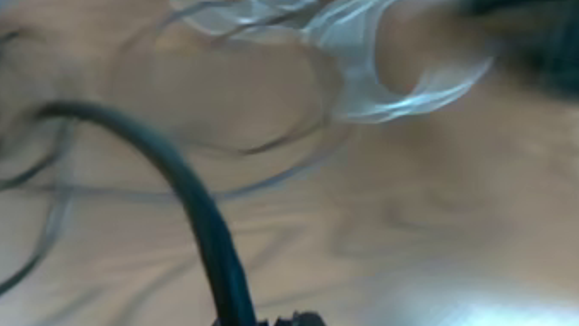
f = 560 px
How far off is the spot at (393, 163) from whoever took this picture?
Roughly 64.5 cm
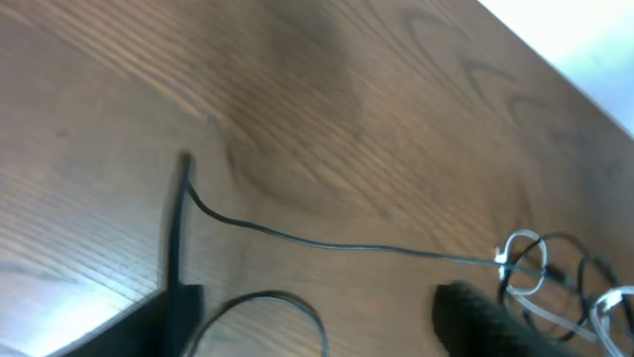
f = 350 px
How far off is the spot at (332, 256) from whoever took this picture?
Roughly 38.5 cm
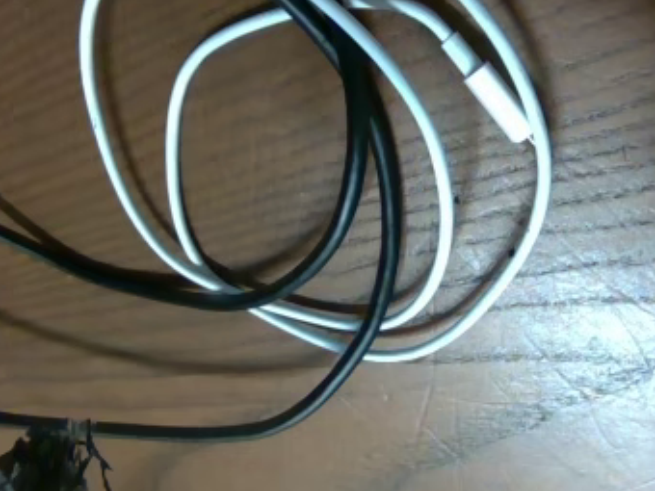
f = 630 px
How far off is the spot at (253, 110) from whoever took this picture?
Roughly 15.0 cm
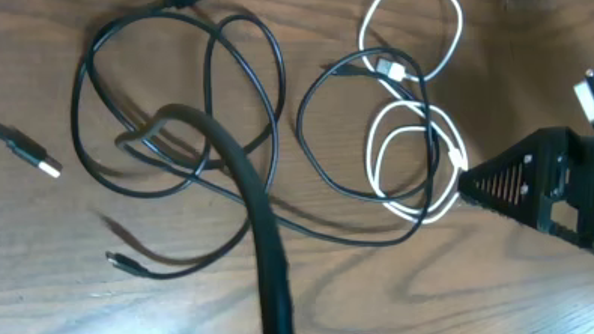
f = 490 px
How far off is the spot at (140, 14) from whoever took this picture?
Roughly 35.2 cm
